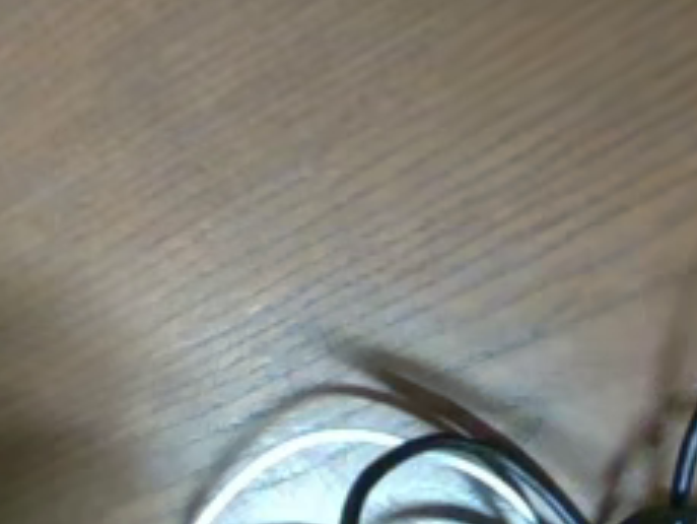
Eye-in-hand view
Question: What is the distance between the camera and point [77, 230]? (in metres)
Answer: approximately 0.283 m

Question: What is the distance between the camera and point [643, 22]? (in metres)
Answer: approximately 0.273 m

Question: What is the distance between the camera and point [95, 394]? (in metres)
Answer: approximately 0.286 m

